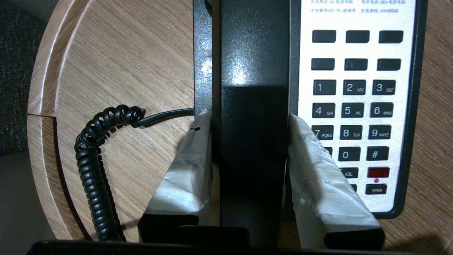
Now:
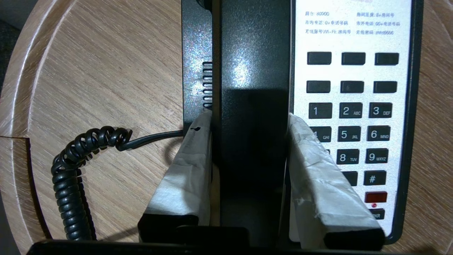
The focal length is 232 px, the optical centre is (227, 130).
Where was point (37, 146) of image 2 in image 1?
[63, 125]
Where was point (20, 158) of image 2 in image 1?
[48, 135]
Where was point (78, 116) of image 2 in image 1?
[100, 98]
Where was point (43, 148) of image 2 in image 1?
[68, 127]
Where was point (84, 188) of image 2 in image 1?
[104, 166]
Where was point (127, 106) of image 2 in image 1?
[146, 89]
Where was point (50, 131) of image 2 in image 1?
[74, 111]
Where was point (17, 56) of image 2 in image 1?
[46, 40]
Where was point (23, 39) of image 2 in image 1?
[52, 25]
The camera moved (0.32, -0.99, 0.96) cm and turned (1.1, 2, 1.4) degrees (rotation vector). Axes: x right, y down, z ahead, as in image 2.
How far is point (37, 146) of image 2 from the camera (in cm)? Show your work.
Same point in image 1: (63, 125)
Lens distortion: small
Without the rotation = (63, 125) rotated by (-1.1, -2, -1.4) degrees = (51, 134)
Parallax in x = 51 - 37 = 14 px
Pixels from centre = 51 - 227 = -176 px
Depth = (focal length * move right - pixels from centre * move ahead) / parallax = (232 * 0.32 - (-176) * 0.96) / 14 = (74.24 - (-168.96)) / 14 = 243.2 / 14 = 17.4 cm
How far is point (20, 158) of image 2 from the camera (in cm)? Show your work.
Same point in image 1: (48, 135)
Lens distortion: small
Without the rotation = (48, 135) rotated by (-1.1, -2, -1.4) degrees = (35, 144)
Parallax in x = 35 - 20 = 15 px
Pixels from centre = 35 - 227 = -192 px
Depth = (focal length * move right - pixels from centre * move ahead) / parallax = (232 * 0.32 - (-192) * 0.96) / 15 = (74.24 - (-184.32)) / 15 = 258.56 / 15 = 17.2 cm
